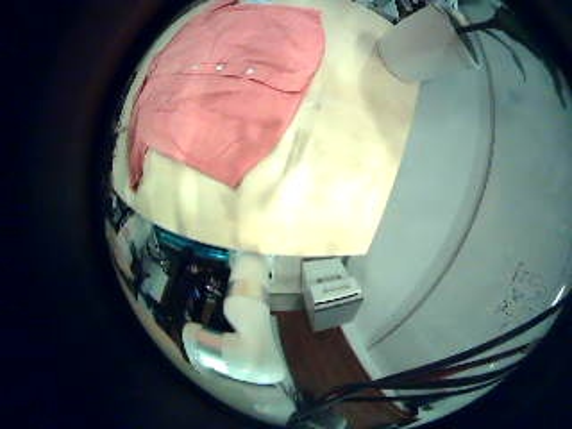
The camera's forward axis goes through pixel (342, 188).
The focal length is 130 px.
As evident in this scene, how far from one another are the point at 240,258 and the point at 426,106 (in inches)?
46.66

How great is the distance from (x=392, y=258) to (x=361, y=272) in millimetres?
379

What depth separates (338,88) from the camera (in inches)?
9.72

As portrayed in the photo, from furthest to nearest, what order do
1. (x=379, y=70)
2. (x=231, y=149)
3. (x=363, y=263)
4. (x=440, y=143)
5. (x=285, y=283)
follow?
(x=285, y=283), (x=363, y=263), (x=440, y=143), (x=379, y=70), (x=231, y=149)

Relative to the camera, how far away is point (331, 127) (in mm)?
267

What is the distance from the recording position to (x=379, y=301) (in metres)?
0.802

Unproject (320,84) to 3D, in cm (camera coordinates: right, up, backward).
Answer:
(-4.6, 21.5, -23.1)

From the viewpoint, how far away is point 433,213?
64.0 cm

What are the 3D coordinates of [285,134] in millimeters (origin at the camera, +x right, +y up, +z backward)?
(-112, 104, -236)

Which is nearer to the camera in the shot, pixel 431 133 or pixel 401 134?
pixel 401 134

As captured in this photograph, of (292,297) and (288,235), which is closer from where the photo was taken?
(288,235)

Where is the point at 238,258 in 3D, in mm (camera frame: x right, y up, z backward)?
(-253, -168, -248)

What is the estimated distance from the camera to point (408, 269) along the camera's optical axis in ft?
2.283

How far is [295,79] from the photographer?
0.209 metres

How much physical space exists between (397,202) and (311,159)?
29.79 inches

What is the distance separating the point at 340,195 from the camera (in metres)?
0.320

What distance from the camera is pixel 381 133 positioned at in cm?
31.7

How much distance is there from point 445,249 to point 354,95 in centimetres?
76.8

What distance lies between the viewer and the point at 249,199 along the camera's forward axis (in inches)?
9.44

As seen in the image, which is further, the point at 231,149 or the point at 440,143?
the point at 440,143

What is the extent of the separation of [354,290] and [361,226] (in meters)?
0.852

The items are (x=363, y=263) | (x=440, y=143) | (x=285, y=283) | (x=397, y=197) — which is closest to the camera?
(x=440, y=143)

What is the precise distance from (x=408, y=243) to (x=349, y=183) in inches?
26.49
